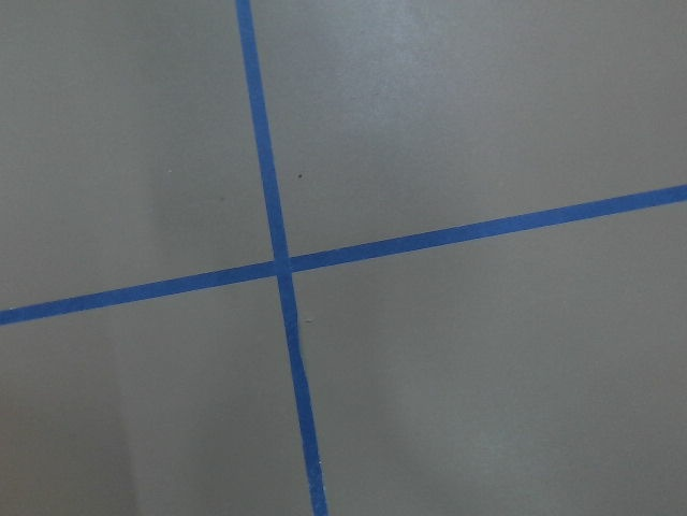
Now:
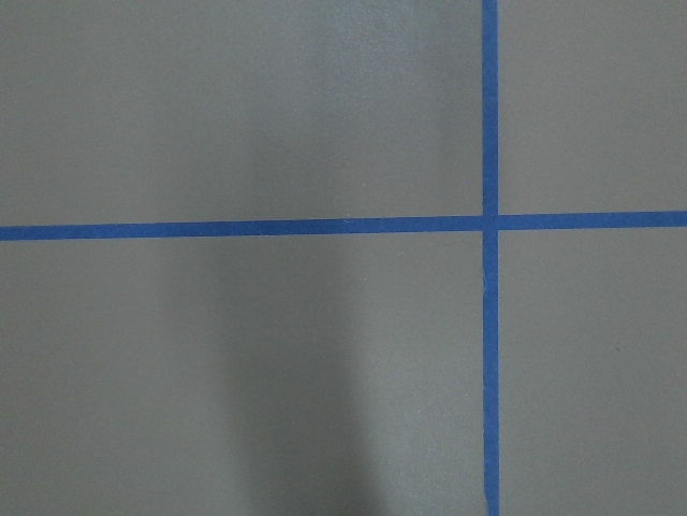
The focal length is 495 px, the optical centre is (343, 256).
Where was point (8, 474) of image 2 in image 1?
out of view
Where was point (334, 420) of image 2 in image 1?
out of view
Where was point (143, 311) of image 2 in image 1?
[519, 312]
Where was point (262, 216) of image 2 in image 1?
[636, 190]
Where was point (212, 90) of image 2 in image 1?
[560, 70]
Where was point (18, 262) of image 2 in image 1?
[371, 282]
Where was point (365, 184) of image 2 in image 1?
out of view
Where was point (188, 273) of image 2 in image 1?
[564, 264]
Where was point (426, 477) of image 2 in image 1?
out of view
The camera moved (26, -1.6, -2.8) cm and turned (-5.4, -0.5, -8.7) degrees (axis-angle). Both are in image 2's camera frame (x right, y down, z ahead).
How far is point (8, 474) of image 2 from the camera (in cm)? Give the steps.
Match in image 1: out of view, so can't triangulate
Depth ≈ 37.2 cm
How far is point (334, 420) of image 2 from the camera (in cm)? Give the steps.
Match in image 1: out of view, so can't triangulate
Depth ≈ 35.3 cm
